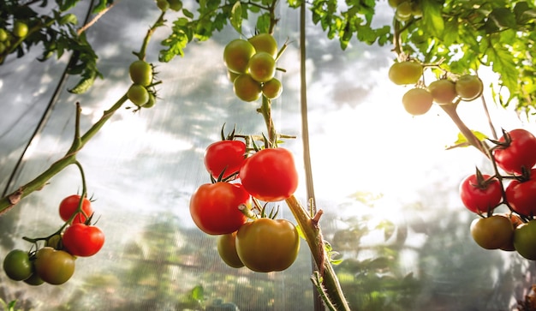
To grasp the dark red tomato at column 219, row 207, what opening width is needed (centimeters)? 6.3 cm wide.
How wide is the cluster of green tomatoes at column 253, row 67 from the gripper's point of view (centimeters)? About 7.2 cm.
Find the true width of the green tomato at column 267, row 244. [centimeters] About 6.2 cm, judging by the image.
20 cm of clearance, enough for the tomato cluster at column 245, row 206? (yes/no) yes
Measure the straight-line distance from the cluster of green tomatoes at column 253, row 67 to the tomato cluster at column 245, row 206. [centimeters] Somewhere around 21.0 cm.
